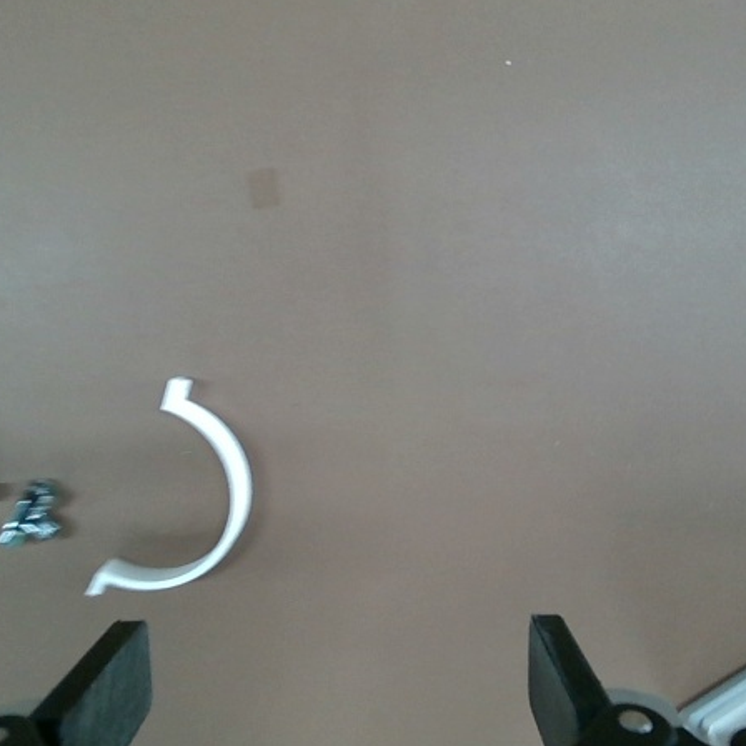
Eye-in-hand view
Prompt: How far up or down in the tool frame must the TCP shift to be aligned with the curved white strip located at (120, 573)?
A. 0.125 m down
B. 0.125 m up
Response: A.

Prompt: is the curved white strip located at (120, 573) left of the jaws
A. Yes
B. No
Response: A.

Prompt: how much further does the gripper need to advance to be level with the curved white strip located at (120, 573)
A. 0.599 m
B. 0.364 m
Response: B.

